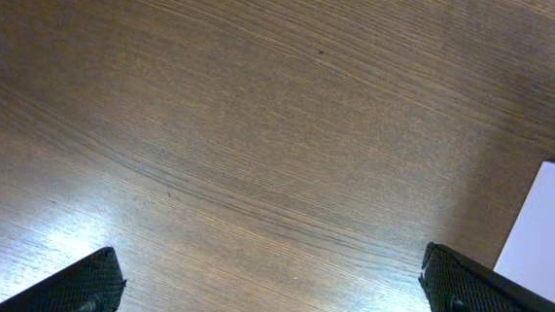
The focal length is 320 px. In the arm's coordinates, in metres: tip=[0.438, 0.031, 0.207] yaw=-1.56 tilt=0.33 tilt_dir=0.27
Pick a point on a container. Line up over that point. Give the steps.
Container: at (547, 233)
Going straight down, the gripper lands at: (294, 155)
Gap right in the picture ≈ 0.234 m
Gap up in the picture ≈ -0.065 m
Picture right, in the arm's axes = (cos(yaw), sin(yaw)) = (cos(-1.56), sin(-1.56)) = (0.011, -1.000)
Picture up, in the arm's axes = (-sin(yaw), cos(yaw)) = (1.000, 0.011)
Move = gap right · picture right + gap up · picture up = 0.234 · (0.011, -1.000) + (-0.065) · (1.000, 0.011) = (-0.062, -0.235) m
Target = tip + move = (0.438, 0.031) + (-0.062, -0.235) = (0.376, -0.204) m
Distance to move = √((-0.062)² + (-0.235)²) = 0.243 m
Lined up already (within 0.02 m)? 0.243 ≥ 0.02, so no
